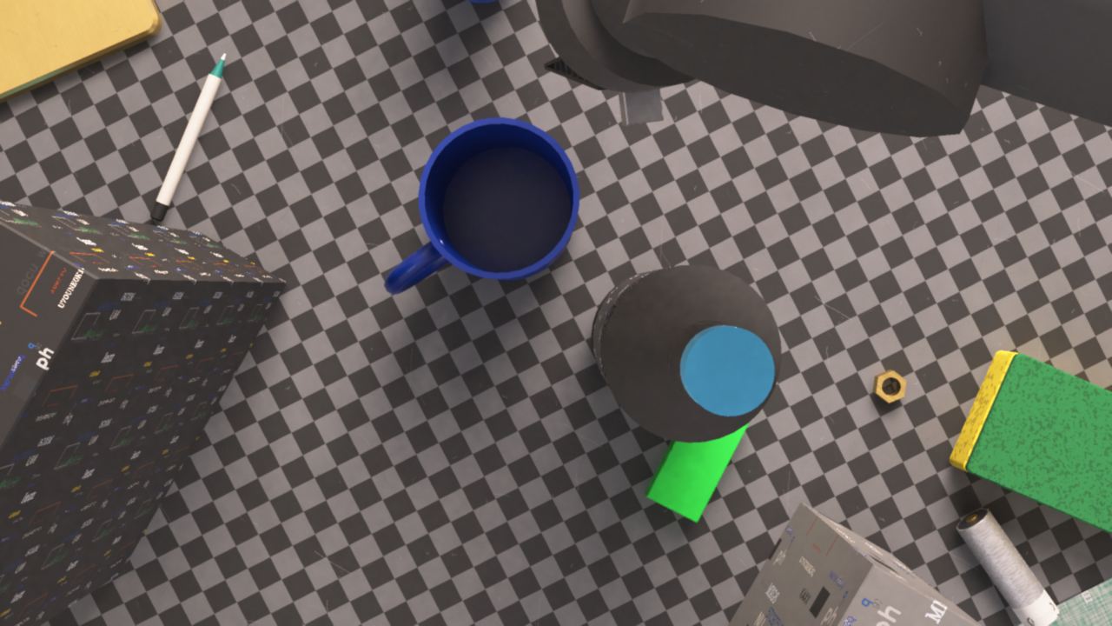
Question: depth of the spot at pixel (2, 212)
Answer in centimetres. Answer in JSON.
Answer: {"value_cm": 44.1}

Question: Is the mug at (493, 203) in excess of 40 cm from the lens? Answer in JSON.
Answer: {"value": true}

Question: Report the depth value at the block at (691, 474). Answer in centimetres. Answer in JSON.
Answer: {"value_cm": 70.6}

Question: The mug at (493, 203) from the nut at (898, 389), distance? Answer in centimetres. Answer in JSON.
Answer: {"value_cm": 25.4}

